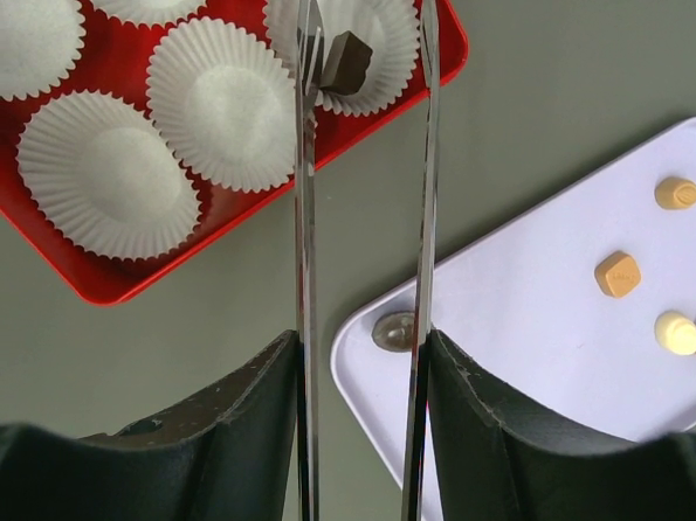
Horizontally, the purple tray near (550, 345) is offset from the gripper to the right.
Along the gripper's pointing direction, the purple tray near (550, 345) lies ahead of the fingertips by 87 millimetres.
